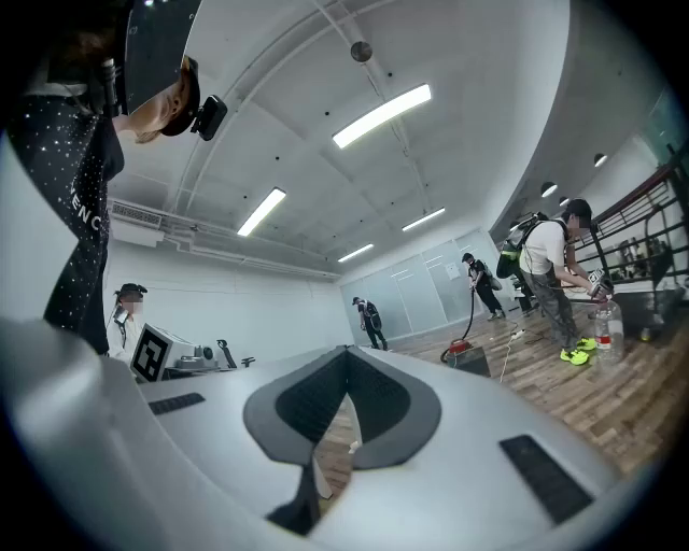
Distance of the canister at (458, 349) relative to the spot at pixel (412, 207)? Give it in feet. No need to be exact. About 15 feet.
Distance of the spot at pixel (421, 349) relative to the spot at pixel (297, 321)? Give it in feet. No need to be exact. About 11 feet.
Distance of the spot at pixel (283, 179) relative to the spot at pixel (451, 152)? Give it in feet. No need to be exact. About 13 feet.
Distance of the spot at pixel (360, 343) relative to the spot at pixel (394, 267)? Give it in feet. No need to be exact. About 10 feet.
